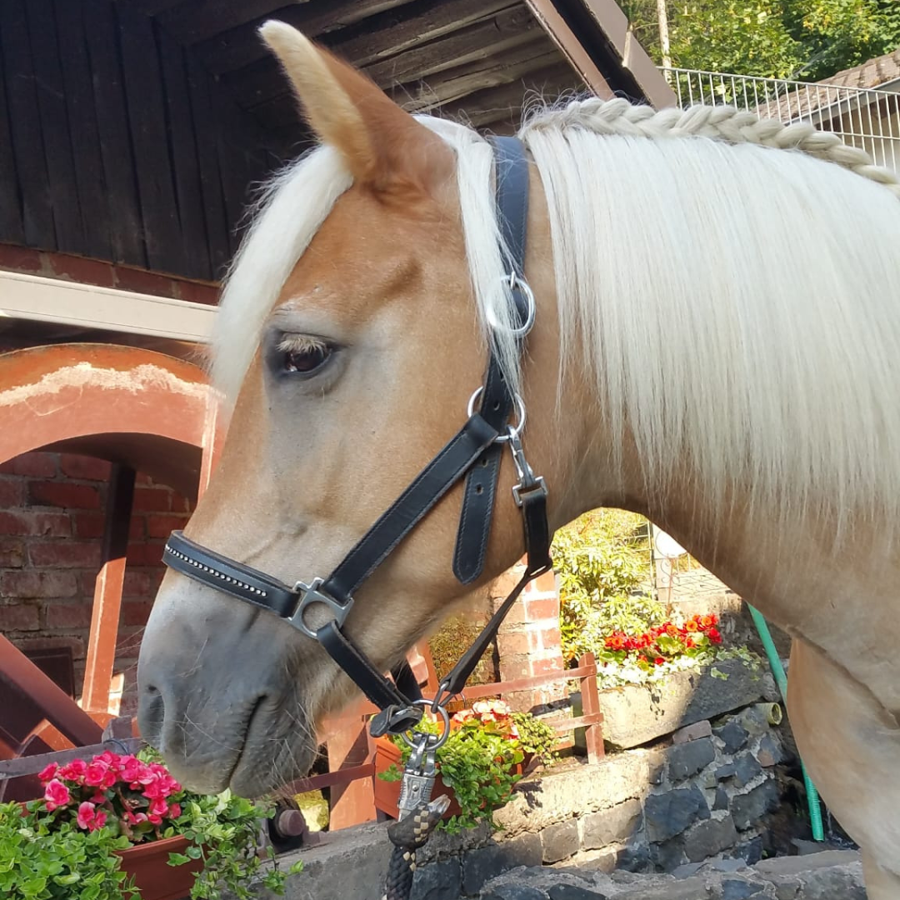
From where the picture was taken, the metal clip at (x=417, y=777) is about 1088 millimeters away.
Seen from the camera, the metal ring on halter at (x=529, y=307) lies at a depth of 1011 millimeters.
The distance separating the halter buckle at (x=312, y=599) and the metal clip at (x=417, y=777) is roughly 207 millimeters.
